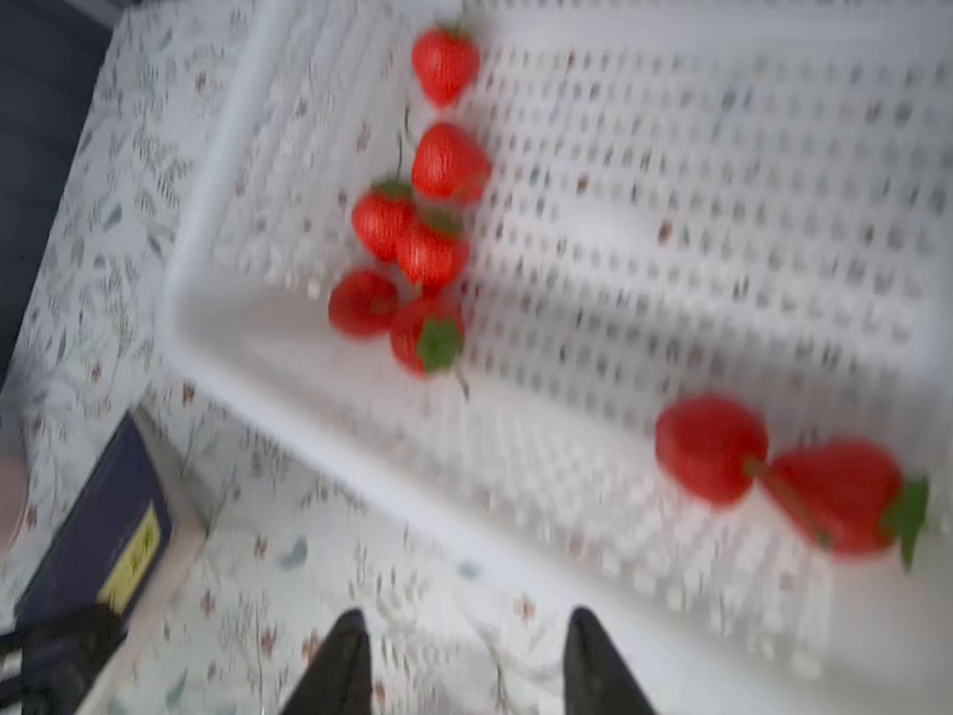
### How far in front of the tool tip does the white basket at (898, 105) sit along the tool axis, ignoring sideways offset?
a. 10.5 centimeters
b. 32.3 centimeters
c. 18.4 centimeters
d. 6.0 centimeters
c.

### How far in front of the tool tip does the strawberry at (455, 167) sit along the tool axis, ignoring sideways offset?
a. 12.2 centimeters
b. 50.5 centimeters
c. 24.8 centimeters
c.

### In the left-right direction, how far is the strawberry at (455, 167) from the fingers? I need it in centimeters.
1.2 centimeters left

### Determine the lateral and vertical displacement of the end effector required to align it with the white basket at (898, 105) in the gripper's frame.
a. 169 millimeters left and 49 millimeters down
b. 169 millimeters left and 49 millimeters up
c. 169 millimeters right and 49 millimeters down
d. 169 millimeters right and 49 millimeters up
d.

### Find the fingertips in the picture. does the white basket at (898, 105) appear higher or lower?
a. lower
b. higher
b.

